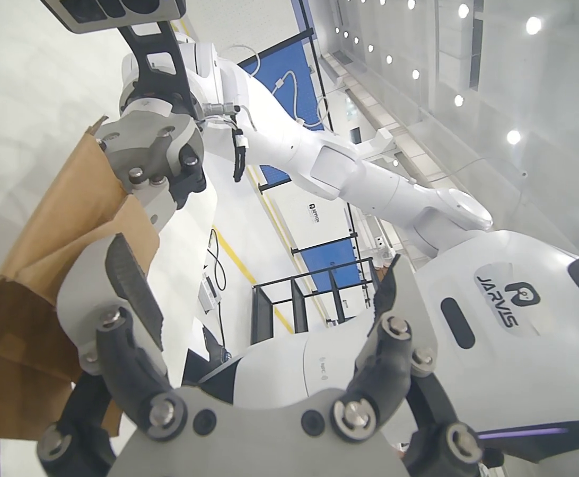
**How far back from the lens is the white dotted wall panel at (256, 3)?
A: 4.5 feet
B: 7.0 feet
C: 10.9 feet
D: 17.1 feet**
B

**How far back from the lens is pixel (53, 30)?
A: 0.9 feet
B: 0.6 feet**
A

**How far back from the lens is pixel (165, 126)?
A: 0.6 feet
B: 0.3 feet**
A

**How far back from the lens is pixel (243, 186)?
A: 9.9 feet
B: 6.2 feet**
A

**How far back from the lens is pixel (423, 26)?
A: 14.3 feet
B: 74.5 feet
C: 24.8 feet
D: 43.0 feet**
A

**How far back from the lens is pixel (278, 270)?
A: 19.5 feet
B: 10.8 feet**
B

